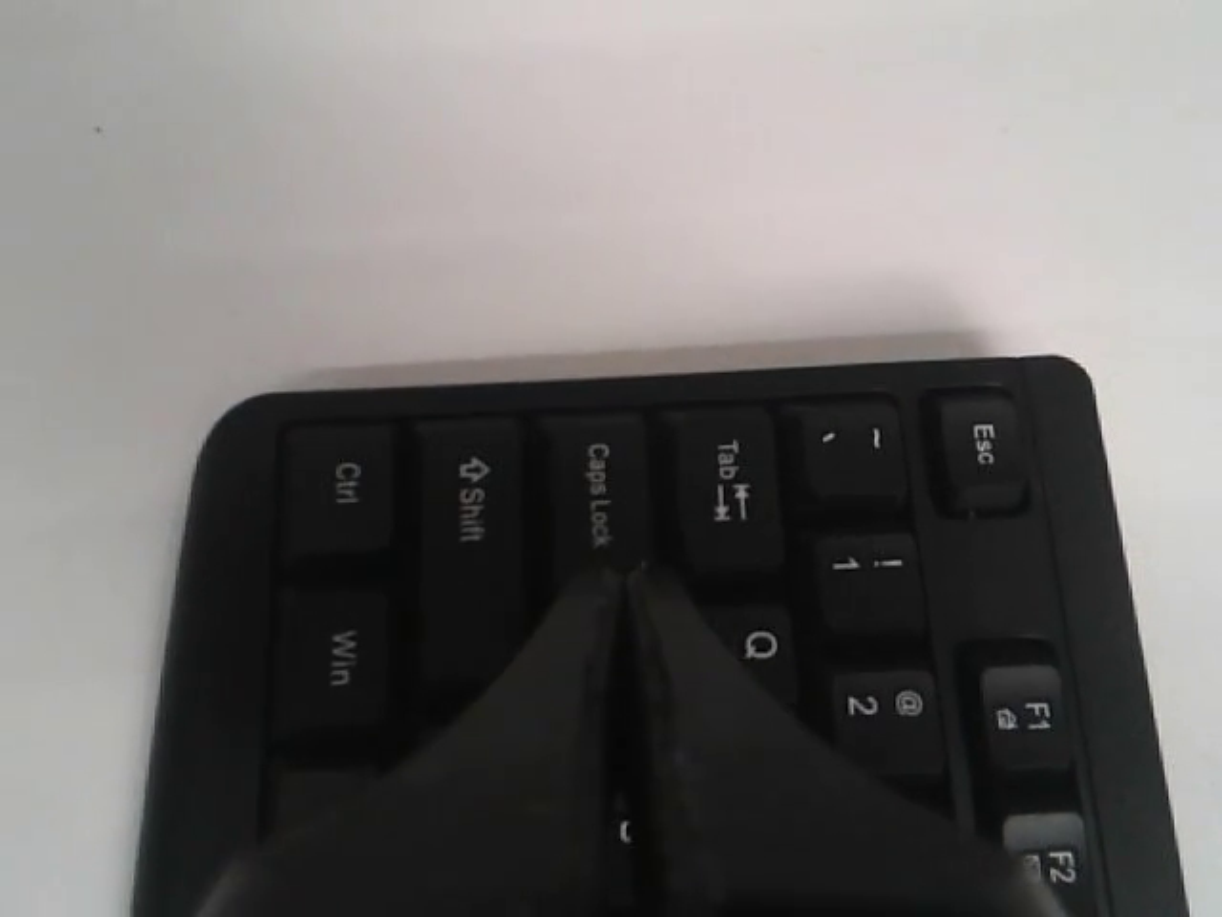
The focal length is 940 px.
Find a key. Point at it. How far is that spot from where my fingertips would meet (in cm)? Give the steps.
Where the fingertips would meet: pixel (622, 684), depth: about 12.0 cm
Key: pixel (337, 467), depth: about 13.8 cm
Forward = object depth - fingertip depth = 13.8 - 12.0 = 1.8 cm
Right of the fingertips: about -4.2 cm
Down from the fingertips: about -2.7 cm
Straight-line distance = sqrt(forward^2 + right^2 + down^2) = sqrt(1.8^2 + (-4.2)^2 + (-2.7)^2) = 5.3 cm
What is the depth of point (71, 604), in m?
0.148
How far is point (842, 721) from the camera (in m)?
0.127
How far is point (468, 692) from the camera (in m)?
0.129
